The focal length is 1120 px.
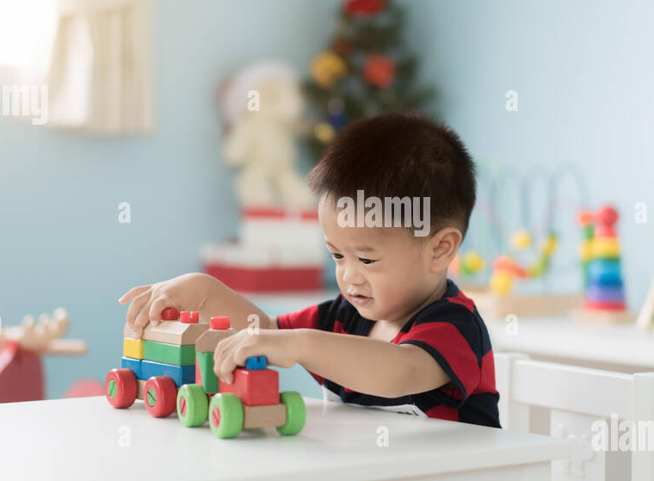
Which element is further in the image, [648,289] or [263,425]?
[648,289]

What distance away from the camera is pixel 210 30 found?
3299 millimetres

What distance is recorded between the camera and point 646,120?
2905mm

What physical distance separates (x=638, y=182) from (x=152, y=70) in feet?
4.42

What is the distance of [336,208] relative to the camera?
1.27 m

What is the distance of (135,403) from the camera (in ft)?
4.20

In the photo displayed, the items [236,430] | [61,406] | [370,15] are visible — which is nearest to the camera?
[236,430]

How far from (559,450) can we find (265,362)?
0.29 metres

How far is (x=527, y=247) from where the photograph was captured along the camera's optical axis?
2982mm

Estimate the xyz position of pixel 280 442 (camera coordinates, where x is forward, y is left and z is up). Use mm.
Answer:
(1021, 42, -184)

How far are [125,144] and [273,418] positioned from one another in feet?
7.09

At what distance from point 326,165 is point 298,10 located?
2.28 m

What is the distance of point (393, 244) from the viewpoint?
1.26 metres

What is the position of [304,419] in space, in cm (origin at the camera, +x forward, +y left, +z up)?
(106, 2, -17)

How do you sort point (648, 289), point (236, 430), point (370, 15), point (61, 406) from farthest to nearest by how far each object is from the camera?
1. point (370, 15)
2. point (648, 289)
3. point (61, 406)
4. point (236, 430)

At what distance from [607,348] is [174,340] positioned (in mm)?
1320

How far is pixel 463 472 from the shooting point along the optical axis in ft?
3.26

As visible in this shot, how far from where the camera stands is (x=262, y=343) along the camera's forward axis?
1.06 meters

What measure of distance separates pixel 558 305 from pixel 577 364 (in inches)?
14.2

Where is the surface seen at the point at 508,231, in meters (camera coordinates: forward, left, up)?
(3.23, -0.53, 0.02)

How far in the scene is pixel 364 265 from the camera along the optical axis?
1.28 metres

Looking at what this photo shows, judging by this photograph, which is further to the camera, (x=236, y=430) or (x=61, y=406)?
(x=61, y=406)

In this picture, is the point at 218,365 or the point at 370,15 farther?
the point at 370,15
